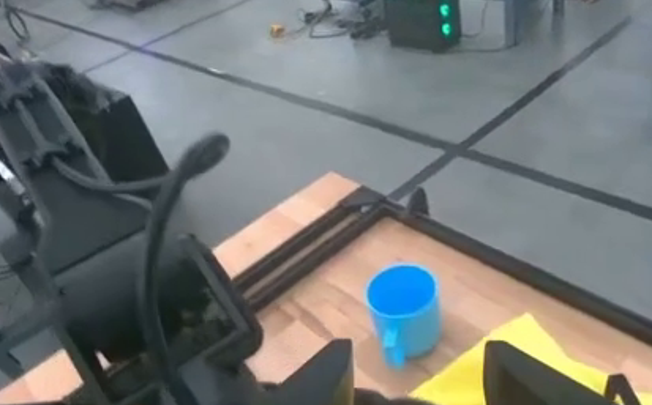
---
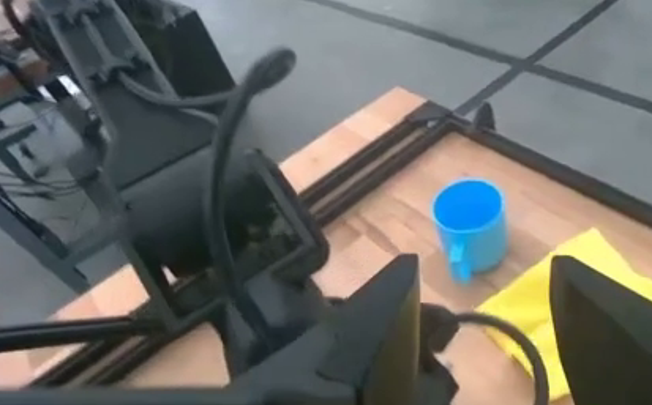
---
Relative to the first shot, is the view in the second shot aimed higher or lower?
Lower.
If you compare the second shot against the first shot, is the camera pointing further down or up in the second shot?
Down.
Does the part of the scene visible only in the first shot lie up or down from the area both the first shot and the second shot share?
Up.
